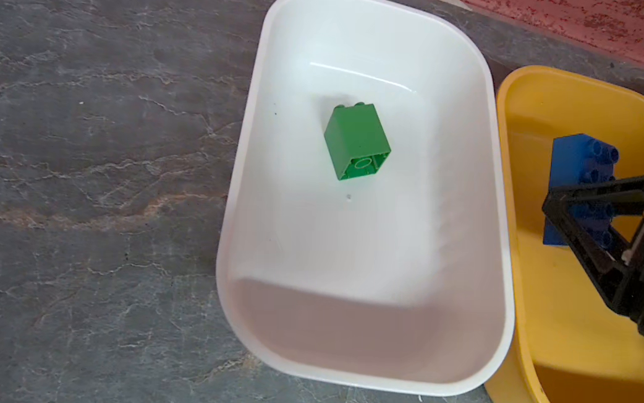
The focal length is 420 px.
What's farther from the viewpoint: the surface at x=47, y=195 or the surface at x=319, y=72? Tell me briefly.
the surface at x=319, y=72

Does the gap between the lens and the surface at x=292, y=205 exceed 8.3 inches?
Yes.

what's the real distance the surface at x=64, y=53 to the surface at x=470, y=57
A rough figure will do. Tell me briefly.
roughly 12 inches

